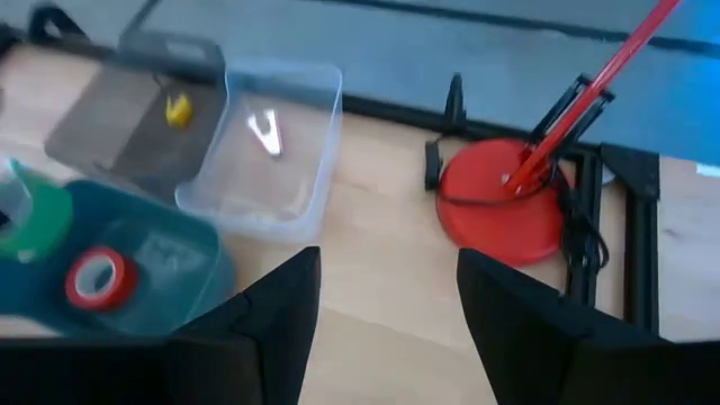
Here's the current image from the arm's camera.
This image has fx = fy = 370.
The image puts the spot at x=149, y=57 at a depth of 486 millimetres.
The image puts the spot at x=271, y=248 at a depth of 413 millimetres.
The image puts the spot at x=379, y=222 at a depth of 418 millimetres.
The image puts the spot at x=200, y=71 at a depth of 504 millimetres.
